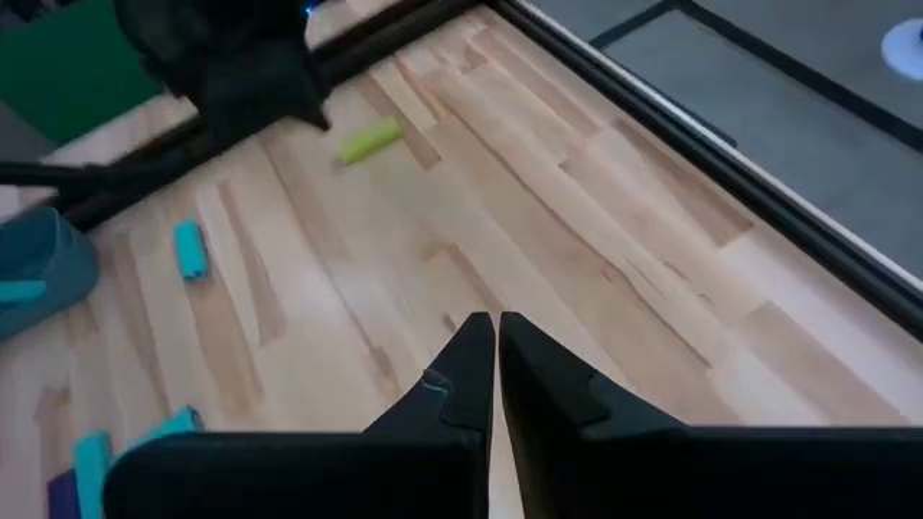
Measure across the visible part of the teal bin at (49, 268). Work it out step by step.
Physical size: about 11.7 cm
Edges: (49, 208), (49, 315)
Size in pixels = 315 - 208 = 107 px
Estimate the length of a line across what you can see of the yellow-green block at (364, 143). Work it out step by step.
Physical size: about 7.6 cm
Edges: (340, 155), (400, 126)
Size in pixels = sqrt((400 - 340)^2 + (155 - 126)^2) = 67 px
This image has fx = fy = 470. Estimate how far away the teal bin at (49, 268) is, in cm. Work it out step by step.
Distance from the camera = focal length * physical size / size in pixels = 470 * 11.7 / 107 = 51.4 cm
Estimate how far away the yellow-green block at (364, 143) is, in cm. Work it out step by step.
Distance from the camera = focal length * physical size / size in pixels = 470 * 7.6 / 67 = 53.3 cm
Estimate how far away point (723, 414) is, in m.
0.340
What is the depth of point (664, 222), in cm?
42.4
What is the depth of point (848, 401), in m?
0.328
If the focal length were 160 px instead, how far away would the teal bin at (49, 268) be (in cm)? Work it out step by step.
Distance from the camera = focal length * physical size / size in pixels = 160 * 11.7 / 107 = 17.5 cm
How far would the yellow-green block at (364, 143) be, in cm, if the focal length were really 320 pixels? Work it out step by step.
Distance from the camera = focal length * physical size / size in pixels = 320 * 7.6 / 67 = 36.3 cm
